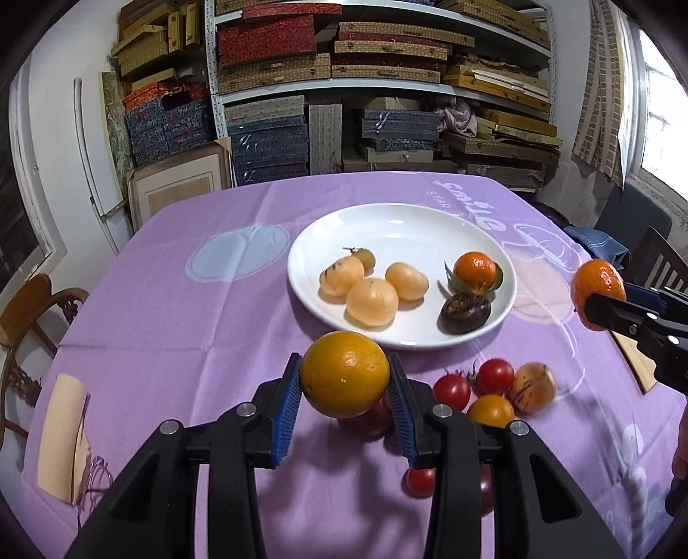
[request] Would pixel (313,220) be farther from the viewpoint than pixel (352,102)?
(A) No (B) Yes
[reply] (A) No
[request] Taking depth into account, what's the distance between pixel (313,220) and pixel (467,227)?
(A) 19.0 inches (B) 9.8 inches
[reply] (B) 9.8 inches
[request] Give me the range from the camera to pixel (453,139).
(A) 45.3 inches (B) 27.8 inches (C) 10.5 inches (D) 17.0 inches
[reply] (A) 45.3 inches
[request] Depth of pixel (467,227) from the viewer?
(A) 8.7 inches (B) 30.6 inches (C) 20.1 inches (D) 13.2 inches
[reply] (D) 13.2 inches
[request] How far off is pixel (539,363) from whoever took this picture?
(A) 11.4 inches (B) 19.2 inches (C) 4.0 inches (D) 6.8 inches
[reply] (D) 6.8 inches
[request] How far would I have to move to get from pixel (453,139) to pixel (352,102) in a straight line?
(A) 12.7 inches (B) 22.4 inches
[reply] (B) 22.4 inches
